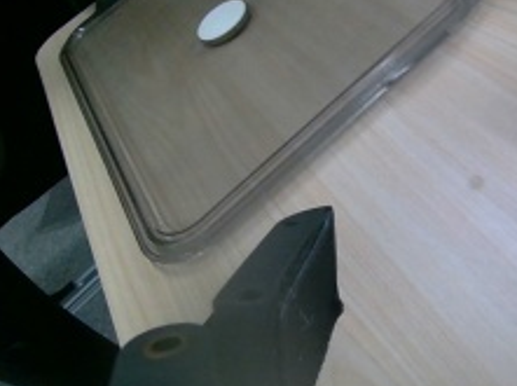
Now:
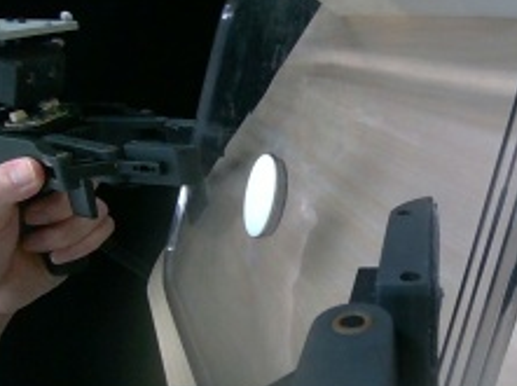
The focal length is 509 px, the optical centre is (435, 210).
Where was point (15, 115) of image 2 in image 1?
out of view
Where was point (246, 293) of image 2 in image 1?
[142, 69]
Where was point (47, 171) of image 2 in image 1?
out of view
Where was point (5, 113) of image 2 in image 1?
out of view
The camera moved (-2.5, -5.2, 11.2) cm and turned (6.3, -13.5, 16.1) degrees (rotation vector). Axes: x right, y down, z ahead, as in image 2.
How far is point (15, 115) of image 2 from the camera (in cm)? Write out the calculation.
Same point in image 1: out of view, so can't triangulate
Depth by eye: about 28.7 cm
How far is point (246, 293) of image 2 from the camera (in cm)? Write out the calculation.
Same point in image 1: (142, 69)
Lens distortion: small
With the camera's turn undone = (142, 69) rotated by (-6.3, 13.5, -16.1) degrees = (271, 199)
Shift in y = 199 - 293 = -94 px
Pixels from centre = 199 - 210 = -11 px
Depth = (focal length * move down - pixels from centre * move ahead) / shift = (509 * (-5.2) - (-11) * 11.2) / (-94) = (-2646.8 - (-123.2)) / (-94) = -2523.6 / (-94) = 26.8 cm
